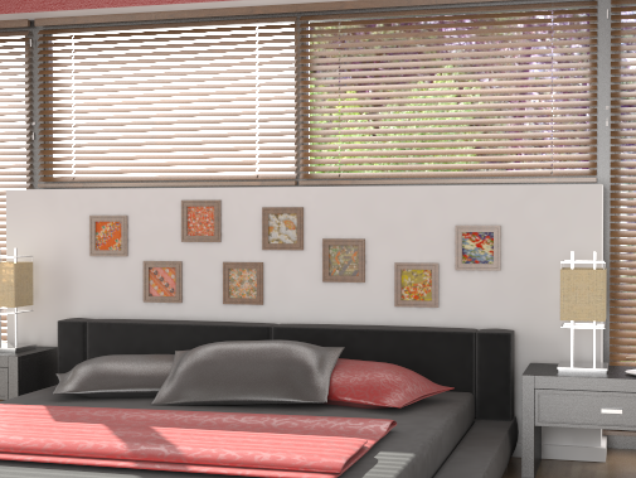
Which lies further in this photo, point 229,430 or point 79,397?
point 79,397

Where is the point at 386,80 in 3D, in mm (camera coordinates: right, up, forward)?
(326, 761, 5359)

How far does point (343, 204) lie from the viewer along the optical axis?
16.9 feet

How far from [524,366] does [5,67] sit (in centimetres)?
311

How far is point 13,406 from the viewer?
13.8 ft

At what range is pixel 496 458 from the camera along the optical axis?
163 inches

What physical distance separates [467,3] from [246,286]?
1.70 meters

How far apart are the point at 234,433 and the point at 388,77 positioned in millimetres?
2342

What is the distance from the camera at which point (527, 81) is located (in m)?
5.19

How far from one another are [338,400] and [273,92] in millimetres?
1780

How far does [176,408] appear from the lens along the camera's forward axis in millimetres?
4381

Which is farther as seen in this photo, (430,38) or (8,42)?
(8,42)

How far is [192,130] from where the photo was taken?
5618mm

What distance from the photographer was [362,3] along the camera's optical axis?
5.36m

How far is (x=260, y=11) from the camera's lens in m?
5.50

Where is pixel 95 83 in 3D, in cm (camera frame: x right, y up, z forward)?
(-115, 80, 577)

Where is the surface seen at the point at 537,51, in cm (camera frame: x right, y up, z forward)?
(101, 87, 518)

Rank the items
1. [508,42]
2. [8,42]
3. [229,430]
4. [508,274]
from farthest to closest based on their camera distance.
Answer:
[8,42] > [508,42] > [508,274] > [229,430]

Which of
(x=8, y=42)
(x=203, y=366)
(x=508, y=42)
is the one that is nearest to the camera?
(x=203, y=366)

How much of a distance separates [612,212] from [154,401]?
7.30 feet

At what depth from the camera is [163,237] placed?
5.38 meters

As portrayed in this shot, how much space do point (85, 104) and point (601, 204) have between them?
2.67 metres

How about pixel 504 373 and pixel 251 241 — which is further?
pixel 251 241
